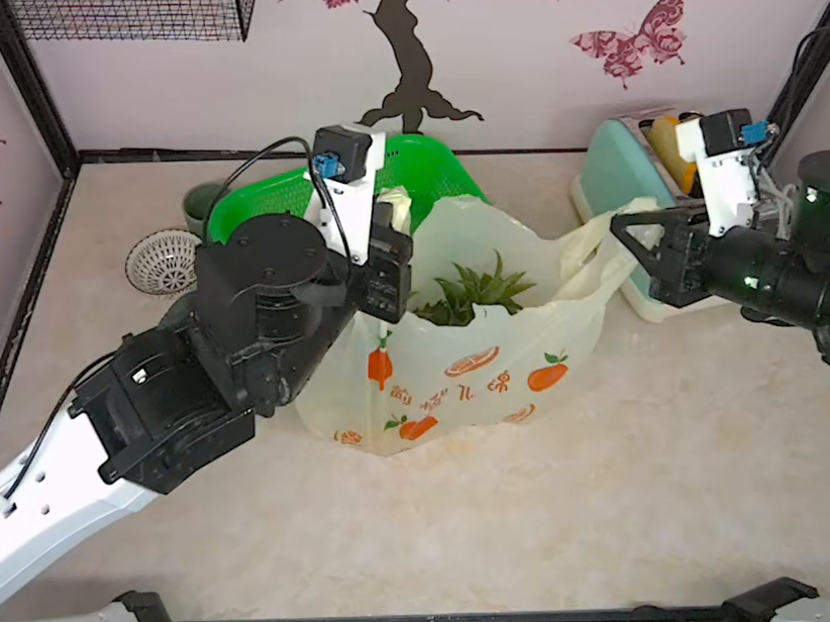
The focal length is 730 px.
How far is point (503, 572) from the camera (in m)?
0.828
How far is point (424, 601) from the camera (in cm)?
80.2
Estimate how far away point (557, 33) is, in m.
1.105
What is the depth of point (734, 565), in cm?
82.3
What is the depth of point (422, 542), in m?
0.846
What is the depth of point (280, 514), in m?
0.876
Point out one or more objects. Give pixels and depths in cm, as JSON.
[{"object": "small green bowl", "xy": [201, 201], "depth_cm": 107.2}]
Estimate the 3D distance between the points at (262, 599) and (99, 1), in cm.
75.5
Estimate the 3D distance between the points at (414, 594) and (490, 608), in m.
0.083
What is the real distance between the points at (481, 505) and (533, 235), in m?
0.343
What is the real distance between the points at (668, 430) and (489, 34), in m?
0.610
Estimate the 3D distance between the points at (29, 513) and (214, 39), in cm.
62.1
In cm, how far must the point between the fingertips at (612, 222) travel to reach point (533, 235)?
12.5
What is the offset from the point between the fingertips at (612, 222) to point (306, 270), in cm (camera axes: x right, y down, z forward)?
-24.4, 2.6, -24.3
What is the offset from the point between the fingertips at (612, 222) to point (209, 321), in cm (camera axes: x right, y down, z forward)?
-30.3, 5.8, -21.8
